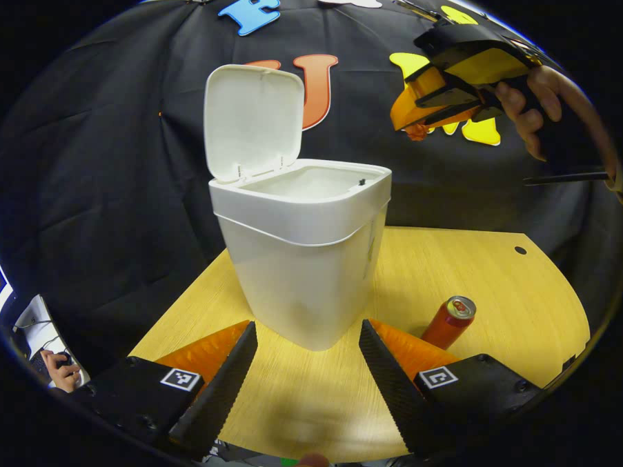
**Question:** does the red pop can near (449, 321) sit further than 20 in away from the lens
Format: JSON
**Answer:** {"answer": false}

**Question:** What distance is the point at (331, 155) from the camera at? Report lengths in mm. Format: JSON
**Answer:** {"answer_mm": 552}

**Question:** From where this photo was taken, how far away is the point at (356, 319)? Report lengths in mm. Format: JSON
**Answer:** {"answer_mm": 372}

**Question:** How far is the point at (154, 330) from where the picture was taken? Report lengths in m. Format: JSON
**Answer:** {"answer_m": 0.313}

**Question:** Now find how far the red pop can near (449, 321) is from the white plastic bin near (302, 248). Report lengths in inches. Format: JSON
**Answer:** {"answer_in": 9.5}

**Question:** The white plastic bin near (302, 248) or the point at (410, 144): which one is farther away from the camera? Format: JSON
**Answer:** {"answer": "point at (410, 144)"}

